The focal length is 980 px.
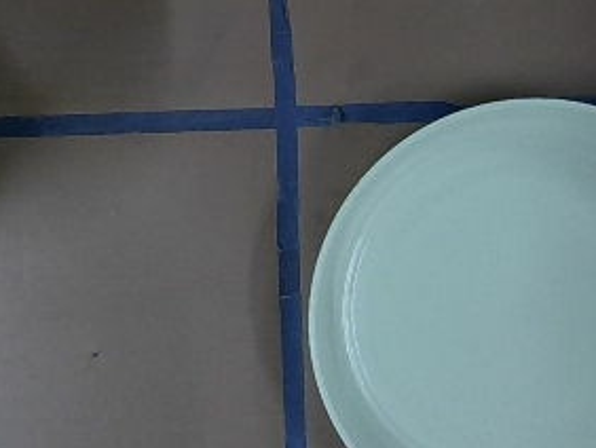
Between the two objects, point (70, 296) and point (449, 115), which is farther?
point (70, 296)

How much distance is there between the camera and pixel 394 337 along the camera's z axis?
0.469m

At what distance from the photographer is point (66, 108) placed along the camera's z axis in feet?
1.505

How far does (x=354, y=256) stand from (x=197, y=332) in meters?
0.085

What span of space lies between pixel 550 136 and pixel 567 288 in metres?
0.073

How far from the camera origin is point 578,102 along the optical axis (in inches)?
18.39

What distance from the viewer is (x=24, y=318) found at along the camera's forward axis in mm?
473

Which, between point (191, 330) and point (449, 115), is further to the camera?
point (191, 330)

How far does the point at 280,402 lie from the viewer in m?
0.483

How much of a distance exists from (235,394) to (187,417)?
0.026 meters

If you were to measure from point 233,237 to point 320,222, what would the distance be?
0.042m

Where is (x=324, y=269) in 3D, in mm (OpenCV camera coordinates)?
(12, 20, 452)

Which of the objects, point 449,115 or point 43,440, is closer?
point 449,115

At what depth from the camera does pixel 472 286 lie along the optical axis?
1.541ft

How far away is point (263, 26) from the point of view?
0.456 m

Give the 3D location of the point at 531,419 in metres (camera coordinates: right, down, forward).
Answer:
(0.109, 0.091, 0.480)

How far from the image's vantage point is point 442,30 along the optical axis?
0.460 m

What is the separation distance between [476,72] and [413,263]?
0.310 ft

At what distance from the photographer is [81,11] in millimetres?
452

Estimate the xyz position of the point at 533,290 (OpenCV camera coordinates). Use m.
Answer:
(0.110, 0.030, 0.472)

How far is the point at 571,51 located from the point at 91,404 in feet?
0.933
